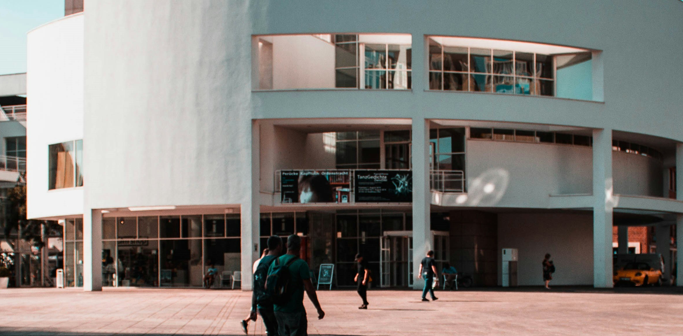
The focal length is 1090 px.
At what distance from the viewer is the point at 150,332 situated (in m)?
18.8

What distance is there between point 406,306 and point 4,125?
147 ft

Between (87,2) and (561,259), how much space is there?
2147cm

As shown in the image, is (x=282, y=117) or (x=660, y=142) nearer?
(x=282, y=117)

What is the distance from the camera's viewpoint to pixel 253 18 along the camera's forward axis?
37.7m

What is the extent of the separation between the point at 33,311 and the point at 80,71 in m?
18.3

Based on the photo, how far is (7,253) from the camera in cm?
6100

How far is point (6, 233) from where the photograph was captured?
200ft

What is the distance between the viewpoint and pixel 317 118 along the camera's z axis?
37423 mm

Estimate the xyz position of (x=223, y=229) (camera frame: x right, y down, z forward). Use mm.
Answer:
(-4523, 2352, 42589)

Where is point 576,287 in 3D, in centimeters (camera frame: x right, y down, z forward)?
(916, 466, 4198)

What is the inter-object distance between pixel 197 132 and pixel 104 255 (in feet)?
31.6

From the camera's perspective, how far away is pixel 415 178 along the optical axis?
1481 inches

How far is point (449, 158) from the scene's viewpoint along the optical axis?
39849 mm

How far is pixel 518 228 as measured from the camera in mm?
44922

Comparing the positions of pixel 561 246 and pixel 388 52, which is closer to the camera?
pixel 388 52

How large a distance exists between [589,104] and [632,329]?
2077 centimetres

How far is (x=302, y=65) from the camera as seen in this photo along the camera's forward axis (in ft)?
135

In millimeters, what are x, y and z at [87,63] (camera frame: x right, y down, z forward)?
(-9129, -3788, 40020)

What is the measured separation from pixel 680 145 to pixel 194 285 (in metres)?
20.5
